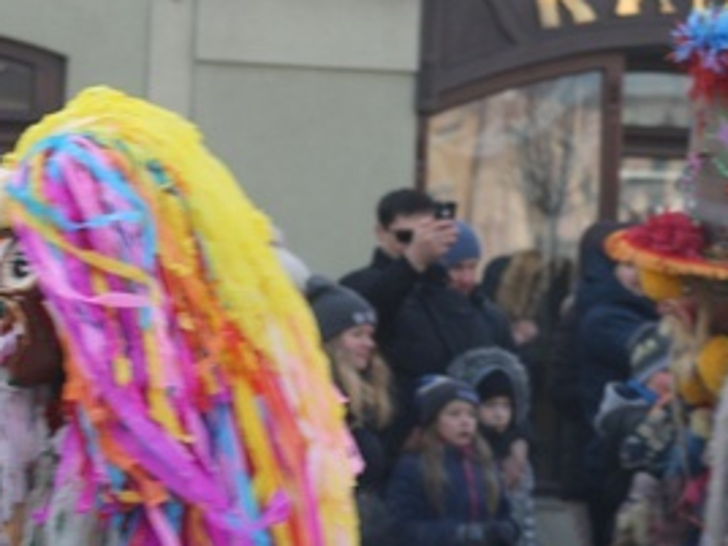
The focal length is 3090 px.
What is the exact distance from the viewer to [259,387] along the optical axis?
4.55 m

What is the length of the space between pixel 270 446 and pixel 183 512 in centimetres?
18

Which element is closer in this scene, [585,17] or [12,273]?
[12,273]

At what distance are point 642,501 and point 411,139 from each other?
6849 millimetres

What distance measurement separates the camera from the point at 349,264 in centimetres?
1558

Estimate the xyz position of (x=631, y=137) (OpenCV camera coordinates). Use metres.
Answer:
(1.39, -0.71, 16.14)

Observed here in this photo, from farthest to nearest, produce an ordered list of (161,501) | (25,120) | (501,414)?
1. (25,120)
2. (501,414)
3. (161,501)

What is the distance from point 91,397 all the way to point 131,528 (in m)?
0.20

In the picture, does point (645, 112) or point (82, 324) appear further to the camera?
point (645, 112)

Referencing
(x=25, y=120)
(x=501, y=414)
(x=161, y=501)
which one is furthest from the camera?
(x=25, y=120)

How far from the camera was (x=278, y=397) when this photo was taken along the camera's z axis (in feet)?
15.0

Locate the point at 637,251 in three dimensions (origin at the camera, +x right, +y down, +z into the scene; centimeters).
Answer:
(73, -6, 831)

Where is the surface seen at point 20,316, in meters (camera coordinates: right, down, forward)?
(-0.51, 0.06, 4.57)

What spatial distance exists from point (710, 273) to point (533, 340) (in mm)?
6805

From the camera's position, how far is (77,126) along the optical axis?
4681 millimetres

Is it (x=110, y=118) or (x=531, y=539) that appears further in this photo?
(x=531, y=539)

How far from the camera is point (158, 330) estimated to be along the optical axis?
4.48 metres

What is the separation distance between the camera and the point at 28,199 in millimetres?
4574

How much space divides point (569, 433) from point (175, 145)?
6.13 meters

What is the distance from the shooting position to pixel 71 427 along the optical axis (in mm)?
4496

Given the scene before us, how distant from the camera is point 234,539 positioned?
4.44 m

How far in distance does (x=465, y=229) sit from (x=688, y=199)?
247 cm

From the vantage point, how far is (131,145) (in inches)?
182
